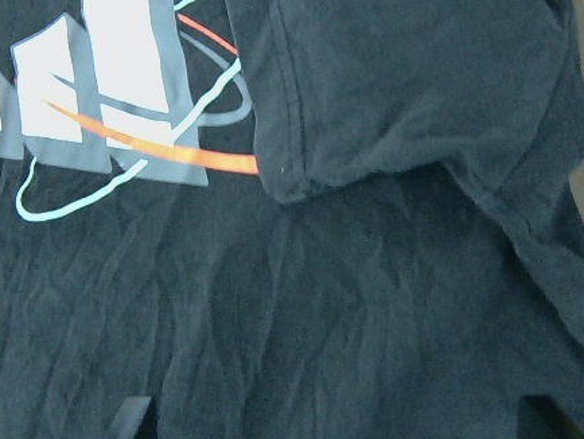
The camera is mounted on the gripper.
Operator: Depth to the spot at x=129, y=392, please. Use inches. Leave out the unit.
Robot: 10.5
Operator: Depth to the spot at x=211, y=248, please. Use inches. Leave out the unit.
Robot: 10.6
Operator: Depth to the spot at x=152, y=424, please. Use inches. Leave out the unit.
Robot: 5.4
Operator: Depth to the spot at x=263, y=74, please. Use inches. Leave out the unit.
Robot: 10.4
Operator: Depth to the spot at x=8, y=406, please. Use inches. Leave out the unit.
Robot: 11.2
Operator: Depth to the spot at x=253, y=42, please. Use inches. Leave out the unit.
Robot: 10.6
